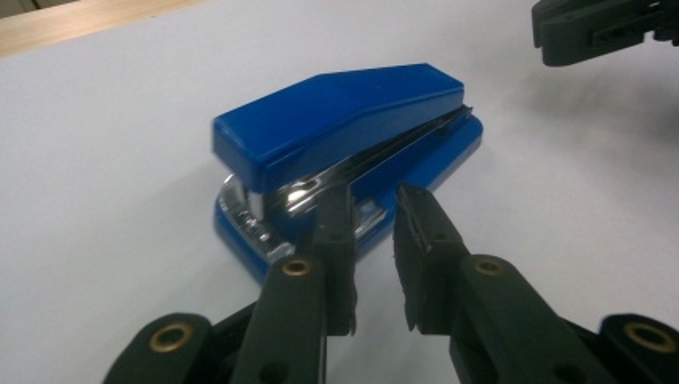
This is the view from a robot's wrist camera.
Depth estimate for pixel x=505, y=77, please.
22.4 cm

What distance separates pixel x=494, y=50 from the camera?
24.5 cm

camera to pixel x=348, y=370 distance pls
11.2 cm

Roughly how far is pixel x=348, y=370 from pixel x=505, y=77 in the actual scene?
20.2 cm

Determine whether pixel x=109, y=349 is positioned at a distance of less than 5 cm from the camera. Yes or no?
no

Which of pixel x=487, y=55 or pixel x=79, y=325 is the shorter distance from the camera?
pixel x=79, y=325

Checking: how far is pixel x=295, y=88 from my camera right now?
10.5 cm

